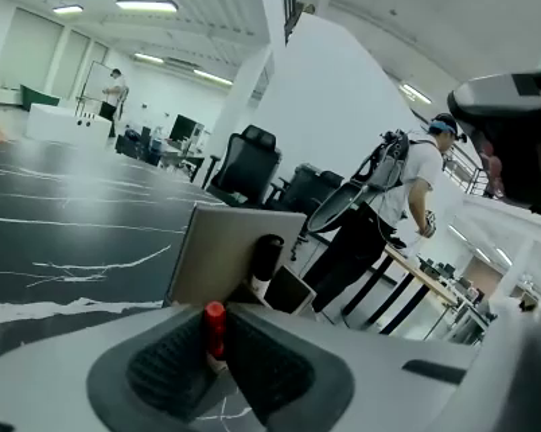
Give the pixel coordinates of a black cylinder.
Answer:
(265, 264)

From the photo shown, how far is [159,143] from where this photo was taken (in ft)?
4.91

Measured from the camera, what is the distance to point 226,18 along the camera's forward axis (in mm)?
2319

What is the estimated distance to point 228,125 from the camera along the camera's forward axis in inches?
106.21

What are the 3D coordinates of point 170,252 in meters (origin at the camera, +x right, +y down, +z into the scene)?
(-0.165, 0.064, 0.309)

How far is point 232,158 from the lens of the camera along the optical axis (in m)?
1.95

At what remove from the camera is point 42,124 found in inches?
68.01

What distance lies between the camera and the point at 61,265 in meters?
0.16

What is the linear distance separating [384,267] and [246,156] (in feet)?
5.57

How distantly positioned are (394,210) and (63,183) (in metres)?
1.67

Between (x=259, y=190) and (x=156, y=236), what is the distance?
1.77 meters

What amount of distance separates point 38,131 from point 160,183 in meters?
3.77

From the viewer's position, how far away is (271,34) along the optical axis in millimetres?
2208

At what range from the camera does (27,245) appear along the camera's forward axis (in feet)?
0.44

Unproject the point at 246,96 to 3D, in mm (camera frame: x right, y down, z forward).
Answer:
(-267, -1697, 2614)

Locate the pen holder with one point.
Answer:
[228, 253]
